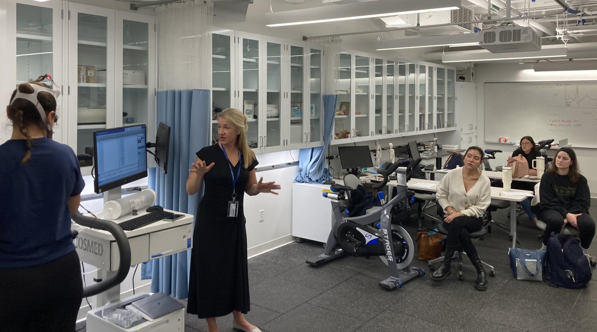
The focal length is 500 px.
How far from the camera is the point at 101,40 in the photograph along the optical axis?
3518 mm

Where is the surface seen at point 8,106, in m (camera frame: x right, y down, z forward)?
(-1.11, -0.23, 1.91)

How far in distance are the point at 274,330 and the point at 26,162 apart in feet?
7.28

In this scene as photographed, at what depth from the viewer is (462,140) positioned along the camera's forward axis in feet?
31.1

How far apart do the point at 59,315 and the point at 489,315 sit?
3.10 meters

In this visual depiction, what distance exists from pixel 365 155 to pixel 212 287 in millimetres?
3572

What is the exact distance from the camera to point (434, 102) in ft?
27.7

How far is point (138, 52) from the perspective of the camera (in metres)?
3.79

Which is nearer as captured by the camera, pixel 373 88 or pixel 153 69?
pixel 153 69

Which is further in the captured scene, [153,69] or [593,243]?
[593,243]

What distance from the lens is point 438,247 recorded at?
509cm

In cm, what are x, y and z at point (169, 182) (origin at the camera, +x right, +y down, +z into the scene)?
(-100, 13, 388)

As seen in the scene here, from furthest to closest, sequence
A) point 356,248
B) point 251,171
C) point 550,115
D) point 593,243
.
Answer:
1. point 550,115
2. point 593,243
3. point 356,248
4. point 251,171

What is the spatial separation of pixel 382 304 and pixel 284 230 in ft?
6.26

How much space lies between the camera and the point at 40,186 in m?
1.84

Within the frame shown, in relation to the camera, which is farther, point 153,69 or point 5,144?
point 153,69

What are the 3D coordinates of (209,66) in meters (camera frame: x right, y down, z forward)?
(-0.69, -0.77, 3.88)

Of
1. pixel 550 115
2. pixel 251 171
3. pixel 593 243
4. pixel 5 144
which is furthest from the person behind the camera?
pixel 550 115

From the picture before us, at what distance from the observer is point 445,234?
4633 mm

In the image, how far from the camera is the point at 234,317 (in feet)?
11.3

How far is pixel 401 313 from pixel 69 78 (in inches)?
115

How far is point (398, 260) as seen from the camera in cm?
457

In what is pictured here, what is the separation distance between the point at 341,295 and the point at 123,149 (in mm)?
2150
